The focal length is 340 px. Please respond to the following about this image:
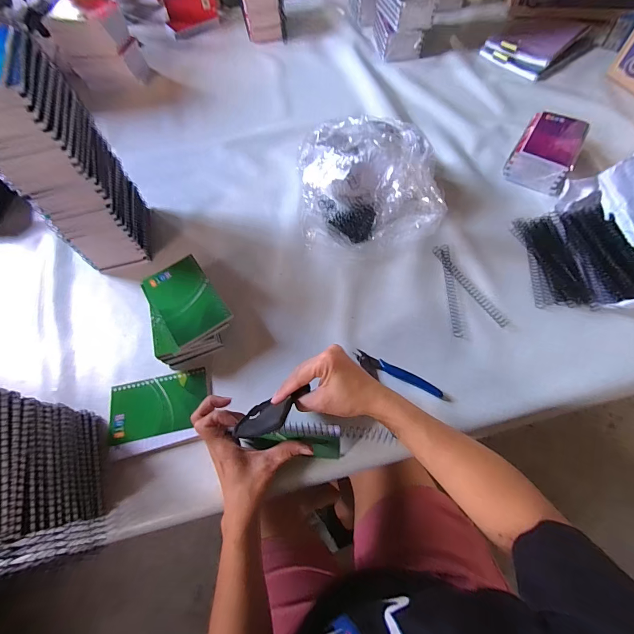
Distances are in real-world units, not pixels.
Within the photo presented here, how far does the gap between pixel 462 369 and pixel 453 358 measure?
0.019 m

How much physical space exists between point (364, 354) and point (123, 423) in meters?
0.333

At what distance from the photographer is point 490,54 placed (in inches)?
30.60

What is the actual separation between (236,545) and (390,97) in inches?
33.68

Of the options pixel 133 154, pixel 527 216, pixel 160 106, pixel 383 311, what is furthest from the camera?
pixel 160 106

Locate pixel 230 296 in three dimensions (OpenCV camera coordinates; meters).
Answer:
(-0.135, -0.031, 0.528)

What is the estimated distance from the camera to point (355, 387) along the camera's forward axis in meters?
0.356

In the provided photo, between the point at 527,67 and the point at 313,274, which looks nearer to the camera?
the point at 313,274

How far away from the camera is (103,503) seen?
15.93 inches

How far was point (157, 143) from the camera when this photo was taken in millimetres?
700

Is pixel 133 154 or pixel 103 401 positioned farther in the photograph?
pixel 133 154

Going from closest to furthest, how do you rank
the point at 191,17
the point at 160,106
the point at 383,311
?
the point at 383,311
the point at 160,106
the point at 191,17

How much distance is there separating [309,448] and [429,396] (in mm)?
181

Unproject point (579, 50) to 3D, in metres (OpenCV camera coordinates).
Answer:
(0.593, -0.601, 0.764)

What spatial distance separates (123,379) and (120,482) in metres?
0.137

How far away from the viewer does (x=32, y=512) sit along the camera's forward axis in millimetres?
305

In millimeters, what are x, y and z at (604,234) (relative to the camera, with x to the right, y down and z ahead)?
(433, -124, 511)

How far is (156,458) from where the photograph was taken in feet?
1.393

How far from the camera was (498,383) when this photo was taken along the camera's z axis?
44.0cm

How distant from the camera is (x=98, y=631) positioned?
944 mm

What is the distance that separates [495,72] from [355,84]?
315 millimetres

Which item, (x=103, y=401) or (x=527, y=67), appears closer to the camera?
(x=103, y=401)

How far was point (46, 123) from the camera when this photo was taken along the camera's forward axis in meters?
0.372
